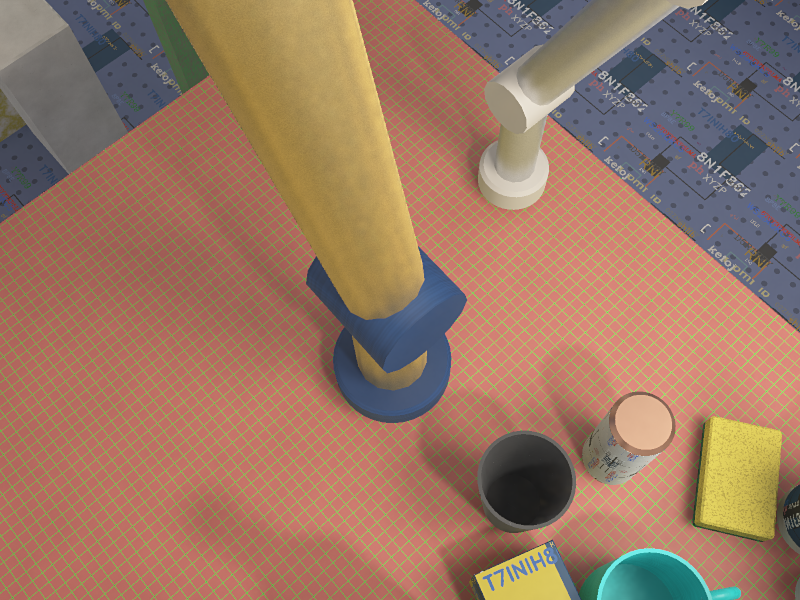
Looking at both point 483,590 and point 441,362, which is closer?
point 483,590

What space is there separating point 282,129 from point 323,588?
0.53 metres

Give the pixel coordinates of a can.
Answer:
[628,438]

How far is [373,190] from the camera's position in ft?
1.48

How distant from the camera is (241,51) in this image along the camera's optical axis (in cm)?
31.3

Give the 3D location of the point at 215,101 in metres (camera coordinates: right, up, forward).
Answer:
(-0.208, 0.223, 0.984)

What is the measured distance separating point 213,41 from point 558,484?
538mm

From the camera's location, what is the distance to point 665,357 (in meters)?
0.86

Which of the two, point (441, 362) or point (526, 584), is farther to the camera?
point (441, 362)

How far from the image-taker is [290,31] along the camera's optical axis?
308 millimetres

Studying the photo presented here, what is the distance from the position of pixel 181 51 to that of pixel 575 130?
864mm

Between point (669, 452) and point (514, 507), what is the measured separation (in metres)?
0.16

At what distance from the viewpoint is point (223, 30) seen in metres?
0.30

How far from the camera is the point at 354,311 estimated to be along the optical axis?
2.099ft

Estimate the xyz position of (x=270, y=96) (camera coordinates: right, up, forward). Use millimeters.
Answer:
(-51, 80, 342)

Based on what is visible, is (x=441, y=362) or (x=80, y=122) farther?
(x=80, y=122)

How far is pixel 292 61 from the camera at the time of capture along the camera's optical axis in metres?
0.32

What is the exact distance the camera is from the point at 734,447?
0.80m
